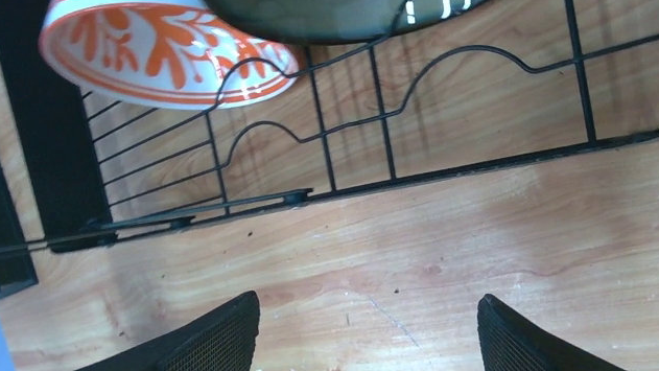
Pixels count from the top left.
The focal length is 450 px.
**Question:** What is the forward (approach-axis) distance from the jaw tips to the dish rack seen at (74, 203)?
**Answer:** Roughly 16.1 centimeters ahead of the tips.

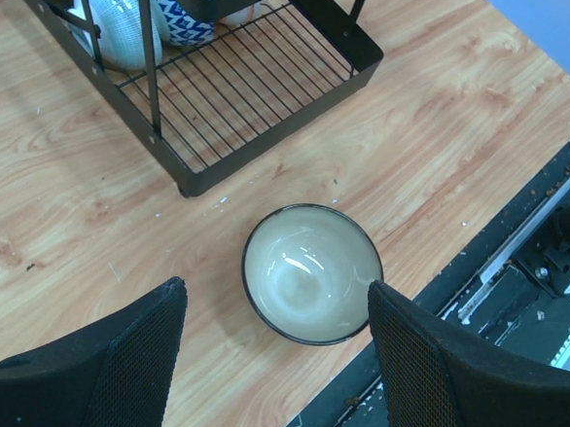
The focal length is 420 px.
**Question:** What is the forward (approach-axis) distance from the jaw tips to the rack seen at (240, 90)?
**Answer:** Roughly 37.7 centimeters ahead of the tips.

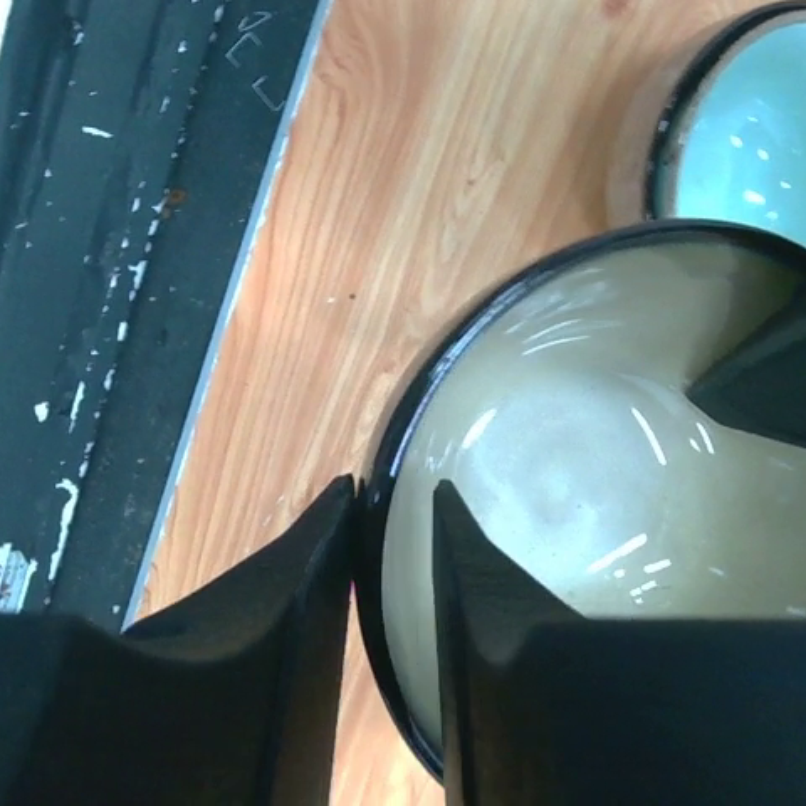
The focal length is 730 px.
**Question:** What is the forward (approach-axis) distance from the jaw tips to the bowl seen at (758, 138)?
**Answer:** Roughly 20.7 centimeters ahead of the tips.

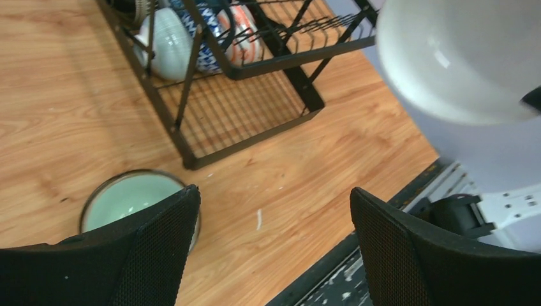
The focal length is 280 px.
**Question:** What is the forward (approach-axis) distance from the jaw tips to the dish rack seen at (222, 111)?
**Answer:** Roughly 30.6 centimeters ahead of the tips.

